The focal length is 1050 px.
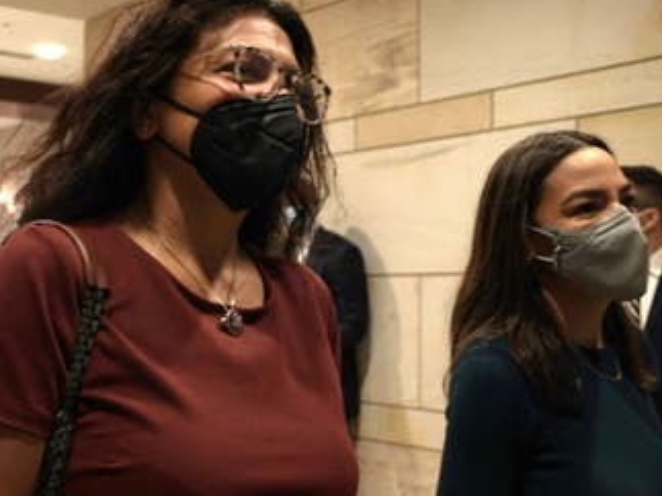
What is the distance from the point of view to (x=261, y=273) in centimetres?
139

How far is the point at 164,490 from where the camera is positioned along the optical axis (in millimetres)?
1049

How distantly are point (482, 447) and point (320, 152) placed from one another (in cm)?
59

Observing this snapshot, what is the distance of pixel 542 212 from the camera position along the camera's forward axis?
2.06 m

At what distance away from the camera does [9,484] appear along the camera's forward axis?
3.33 feet

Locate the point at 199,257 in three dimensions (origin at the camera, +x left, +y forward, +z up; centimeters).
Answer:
(16, 127, -1)

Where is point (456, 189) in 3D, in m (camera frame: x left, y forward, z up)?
(-0.50, 4.17, 0.23)

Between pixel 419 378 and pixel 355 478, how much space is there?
306cm

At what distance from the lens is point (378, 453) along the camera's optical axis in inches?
176

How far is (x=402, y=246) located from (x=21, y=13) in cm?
367

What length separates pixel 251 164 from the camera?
1255 mm

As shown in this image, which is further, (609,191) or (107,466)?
(609,191)

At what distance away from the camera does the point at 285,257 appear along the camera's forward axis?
150 cm

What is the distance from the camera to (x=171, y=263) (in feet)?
4.01

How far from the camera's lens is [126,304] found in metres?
1.12

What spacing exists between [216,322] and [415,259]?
318cm

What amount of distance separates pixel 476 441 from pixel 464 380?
112 millimetres

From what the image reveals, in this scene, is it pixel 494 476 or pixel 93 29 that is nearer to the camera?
pixel 494 476

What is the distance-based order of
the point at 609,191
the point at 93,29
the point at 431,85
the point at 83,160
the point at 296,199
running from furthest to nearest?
the point at 93,29 > the point at 431,85 > the point at 609,191 > the point at 296,199 > the point at 83,160

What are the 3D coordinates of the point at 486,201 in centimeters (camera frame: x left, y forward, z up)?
(-31, 210, 9)

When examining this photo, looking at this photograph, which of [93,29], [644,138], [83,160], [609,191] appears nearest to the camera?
[83,160]

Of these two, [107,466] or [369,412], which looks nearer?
[107,466]

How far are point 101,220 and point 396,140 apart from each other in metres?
3.28
